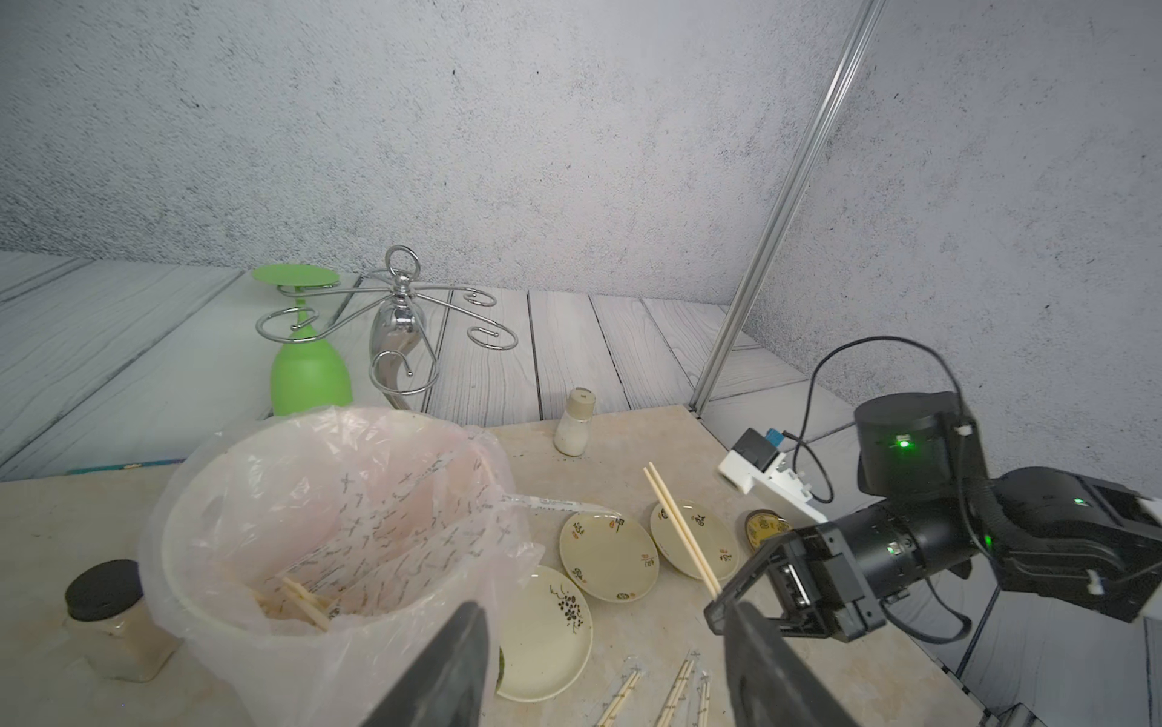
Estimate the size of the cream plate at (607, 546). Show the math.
True span ~ 14.6 cm
Edges: (560, 551), (658, 565)
Span in pixels = sqrt((658 - 560)**2 + (565 - 551)**2) = 99 px
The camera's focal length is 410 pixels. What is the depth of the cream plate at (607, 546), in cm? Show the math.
Depth = focal length * true span / span in pixels = 410 * 14.6 / 99 = 60.5 cm
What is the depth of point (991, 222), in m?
0.591
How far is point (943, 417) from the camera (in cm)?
26.9
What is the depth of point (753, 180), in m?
0.779
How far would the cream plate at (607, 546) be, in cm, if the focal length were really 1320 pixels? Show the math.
Depth = focal length * true span / span in pixels = 1320 * 14.6 / 99 = 194.7 cm
